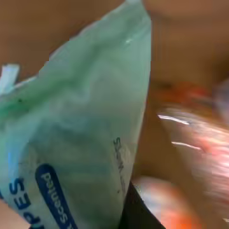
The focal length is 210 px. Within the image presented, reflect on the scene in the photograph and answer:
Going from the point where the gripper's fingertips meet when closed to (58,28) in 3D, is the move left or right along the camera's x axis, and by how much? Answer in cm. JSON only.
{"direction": "left", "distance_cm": 4.6}

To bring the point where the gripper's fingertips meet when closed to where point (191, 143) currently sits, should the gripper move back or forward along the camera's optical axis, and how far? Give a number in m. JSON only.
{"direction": "forward", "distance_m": 0.131}

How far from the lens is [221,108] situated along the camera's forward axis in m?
0.237

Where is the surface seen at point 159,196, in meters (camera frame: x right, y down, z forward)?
(0.041, 0.076, 0.197)

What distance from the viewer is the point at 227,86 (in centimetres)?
24.1

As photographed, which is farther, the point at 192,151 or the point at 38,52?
the point at 192,151

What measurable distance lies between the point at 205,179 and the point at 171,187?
0.038 meters

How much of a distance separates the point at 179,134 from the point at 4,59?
0.639 feet

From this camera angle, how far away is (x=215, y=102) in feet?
0.780

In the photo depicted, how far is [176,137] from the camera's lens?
0.731ft

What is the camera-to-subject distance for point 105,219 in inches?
2.39

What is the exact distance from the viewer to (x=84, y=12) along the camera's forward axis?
219mm

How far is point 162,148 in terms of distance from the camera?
0.218 meters

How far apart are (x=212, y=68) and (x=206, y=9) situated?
0.071 meters

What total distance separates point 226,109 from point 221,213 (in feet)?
0.343

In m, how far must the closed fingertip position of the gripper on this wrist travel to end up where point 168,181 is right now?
0.141

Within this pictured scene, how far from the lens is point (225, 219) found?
0.728ft

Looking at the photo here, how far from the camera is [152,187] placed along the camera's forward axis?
0.206m

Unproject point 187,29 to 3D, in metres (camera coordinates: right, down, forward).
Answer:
(0.081, -0.096, 0.243)

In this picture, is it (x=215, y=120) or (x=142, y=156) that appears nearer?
(x=142, y=156)

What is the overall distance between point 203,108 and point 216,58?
0.061 metres

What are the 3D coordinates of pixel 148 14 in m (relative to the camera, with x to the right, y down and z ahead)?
(0.037, -0.111, 0.235)

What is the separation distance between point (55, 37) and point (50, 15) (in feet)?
0.084

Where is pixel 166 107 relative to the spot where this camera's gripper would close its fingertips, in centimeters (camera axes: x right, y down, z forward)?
(6.6, -4.1, 13.0)

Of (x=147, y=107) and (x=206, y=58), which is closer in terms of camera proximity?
(x=147, y=107)
